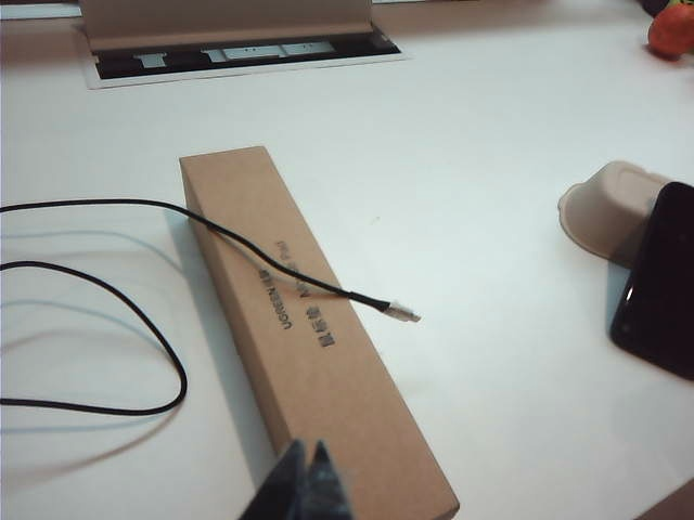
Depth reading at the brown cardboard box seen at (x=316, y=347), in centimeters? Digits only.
28.3
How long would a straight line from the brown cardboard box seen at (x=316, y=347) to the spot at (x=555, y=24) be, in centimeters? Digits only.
80.1
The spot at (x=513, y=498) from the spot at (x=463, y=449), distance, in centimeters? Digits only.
4.1
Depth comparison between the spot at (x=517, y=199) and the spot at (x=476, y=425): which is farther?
spot at (x=517, y=199)
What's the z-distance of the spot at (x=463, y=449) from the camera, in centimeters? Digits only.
32.9
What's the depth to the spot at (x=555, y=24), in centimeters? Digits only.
83.8
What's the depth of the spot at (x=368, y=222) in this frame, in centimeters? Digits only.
45.3
